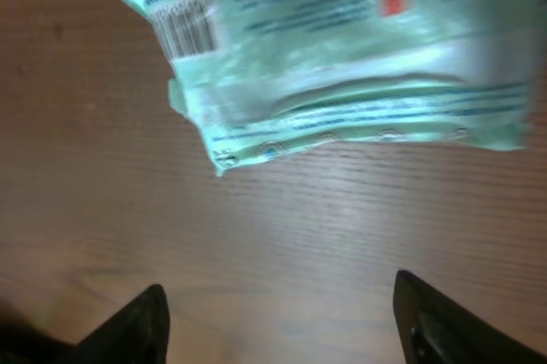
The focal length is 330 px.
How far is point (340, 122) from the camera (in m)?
0.131
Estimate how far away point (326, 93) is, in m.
0.126
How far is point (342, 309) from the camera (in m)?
0.208
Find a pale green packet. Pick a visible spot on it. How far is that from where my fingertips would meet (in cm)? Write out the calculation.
Where the fingertips would meet: at (270, 305), depth ~ 9.5 cm
Pale green packet: at (307, 73), depth ~ 12.4 cm
Forward = object depth - fingertip depth = 12.4 - 9.5 = 2.9 cm
Right of the fingertips ~ 1.4 cm
Down from the fingertips ~ -7.6 cm
Total distance = sqrt(forward**2 + right**2 + down**2) = sqrt(2.9**2 + 1.4**2 + (-7.6)**2) = 8.3 cm
